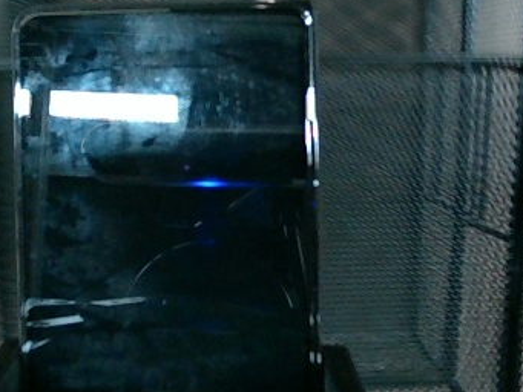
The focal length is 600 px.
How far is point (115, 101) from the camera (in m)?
0.136
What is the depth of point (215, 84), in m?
0.136
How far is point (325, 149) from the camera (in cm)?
38.9
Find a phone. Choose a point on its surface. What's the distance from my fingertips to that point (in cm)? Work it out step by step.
Where the fingertips would meet: at (179, 368), depth ≈ 16.4 cm
Phone: at (169, 118), depth ≈ 13.6 cm
Ahead = object depth − fingertip depth = 13.6 − 16.4 = -2.8 cm
Right of the fingertips ≈ 0.0 cm
Down from the fingertips ≈ -6.8 cm
Distance = √(ahead² + right² + down²) = √((-2.8)² + 0.0² + (-6.8)²) = 7.4 cm
